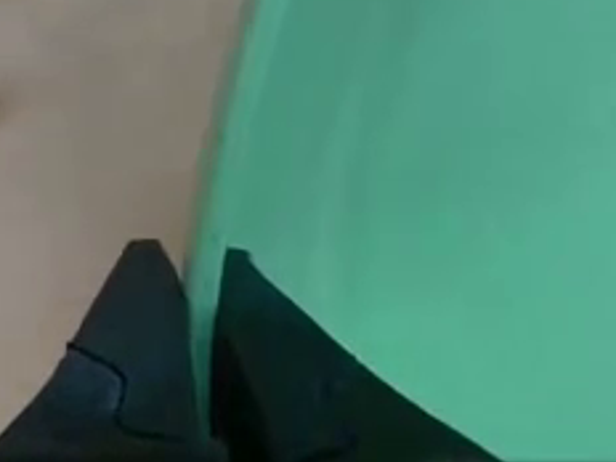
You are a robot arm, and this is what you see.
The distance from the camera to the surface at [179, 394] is 2.8 inches.
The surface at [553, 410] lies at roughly 6.2 inches from the camera.
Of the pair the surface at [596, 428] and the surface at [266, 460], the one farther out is the surface at [596, 428].
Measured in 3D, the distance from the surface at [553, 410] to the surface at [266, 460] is 4.0 inches.
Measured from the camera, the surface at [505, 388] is 6.0 inches away.
